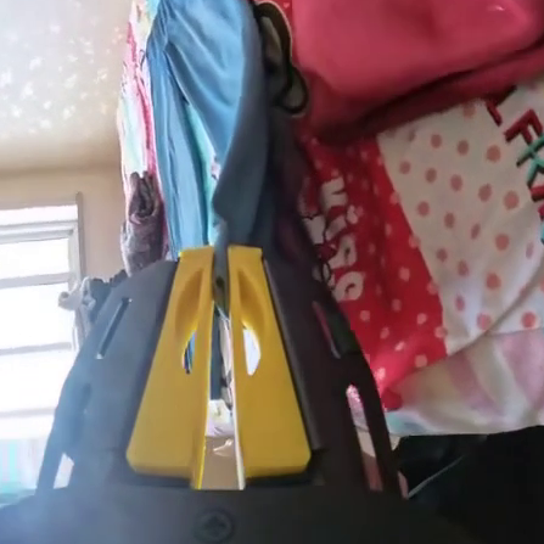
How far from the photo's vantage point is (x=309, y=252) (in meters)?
0.249

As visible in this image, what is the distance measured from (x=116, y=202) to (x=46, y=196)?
368 mm

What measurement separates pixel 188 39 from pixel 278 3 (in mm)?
280

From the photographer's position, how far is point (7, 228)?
54.92 inches

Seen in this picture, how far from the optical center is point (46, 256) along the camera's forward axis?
58.70 inches

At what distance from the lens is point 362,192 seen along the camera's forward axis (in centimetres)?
21.3

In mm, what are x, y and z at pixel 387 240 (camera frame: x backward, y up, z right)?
(-199, 18, 69)

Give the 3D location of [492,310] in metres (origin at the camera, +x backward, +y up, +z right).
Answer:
(-0.153, -0.019, 0.111)

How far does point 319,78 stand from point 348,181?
7.0cm

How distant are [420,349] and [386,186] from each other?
9.5 cm

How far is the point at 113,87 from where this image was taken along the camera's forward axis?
1222 mm

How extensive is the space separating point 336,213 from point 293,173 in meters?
0.057

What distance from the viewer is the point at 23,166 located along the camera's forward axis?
137.8 cm

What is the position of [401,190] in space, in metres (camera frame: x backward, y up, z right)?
(-0.189, 0.046, 0.076)

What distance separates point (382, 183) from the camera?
0.199 metres

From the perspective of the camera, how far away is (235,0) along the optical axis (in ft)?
0.973

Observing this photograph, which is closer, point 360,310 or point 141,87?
point 360,310

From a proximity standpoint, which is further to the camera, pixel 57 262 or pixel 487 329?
pixel 57 262

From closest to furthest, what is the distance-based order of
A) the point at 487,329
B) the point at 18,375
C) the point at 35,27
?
1. the point at 487,329
2. the point at 35,27
3. the point at 18,375

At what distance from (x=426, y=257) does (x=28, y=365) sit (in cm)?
161.6

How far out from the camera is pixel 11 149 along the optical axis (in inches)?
49.12

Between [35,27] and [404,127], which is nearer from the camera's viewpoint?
[404,127]

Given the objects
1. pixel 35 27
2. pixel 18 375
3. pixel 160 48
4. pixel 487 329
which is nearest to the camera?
pixel 487 329
